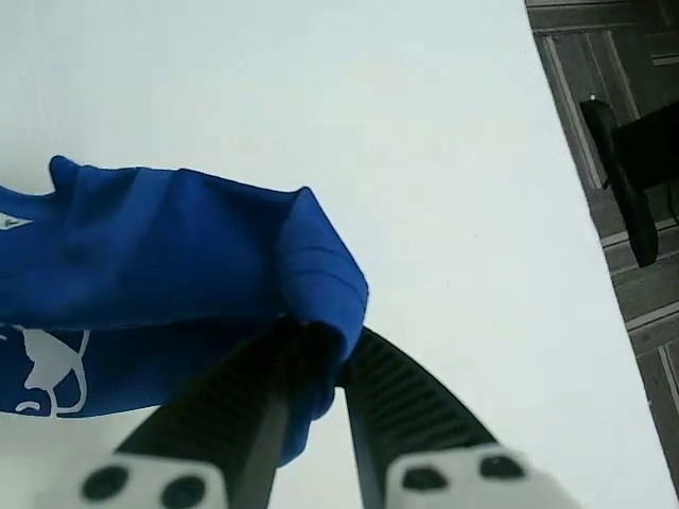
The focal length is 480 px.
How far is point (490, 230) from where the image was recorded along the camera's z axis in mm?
364

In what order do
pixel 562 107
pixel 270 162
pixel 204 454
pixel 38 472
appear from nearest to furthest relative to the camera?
pixel 204 454, pixel 38 472, pixel 270 162, pixel 562 107

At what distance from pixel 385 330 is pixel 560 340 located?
0.469ft

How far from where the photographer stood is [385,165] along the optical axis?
348 millimetres

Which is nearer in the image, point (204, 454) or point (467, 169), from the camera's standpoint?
point (204, 454)

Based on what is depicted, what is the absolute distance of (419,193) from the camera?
35.2 cm

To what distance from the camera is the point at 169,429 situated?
0.087m

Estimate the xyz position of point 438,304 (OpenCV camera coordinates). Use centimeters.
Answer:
(6.4, 3.6, 34.3)

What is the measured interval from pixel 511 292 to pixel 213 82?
26.0 centimetres

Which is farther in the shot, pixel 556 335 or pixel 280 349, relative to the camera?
pixel 556 335

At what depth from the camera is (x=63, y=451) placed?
0.265 m

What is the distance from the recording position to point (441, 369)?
1.099 ft

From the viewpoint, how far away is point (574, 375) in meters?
0.366

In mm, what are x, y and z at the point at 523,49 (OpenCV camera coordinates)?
(144, -169, 395)

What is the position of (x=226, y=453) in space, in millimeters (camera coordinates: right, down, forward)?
(-21, 35, 84)

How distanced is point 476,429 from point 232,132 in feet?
0.910

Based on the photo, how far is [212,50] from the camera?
32.3cm

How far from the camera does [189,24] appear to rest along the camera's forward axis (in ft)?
1.054

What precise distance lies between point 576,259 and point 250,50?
29.2 centimetres

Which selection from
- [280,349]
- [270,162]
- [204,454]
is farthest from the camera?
[270,162]

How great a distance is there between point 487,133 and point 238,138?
191mm

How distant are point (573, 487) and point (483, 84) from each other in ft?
1.027

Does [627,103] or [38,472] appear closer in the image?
[38,472]
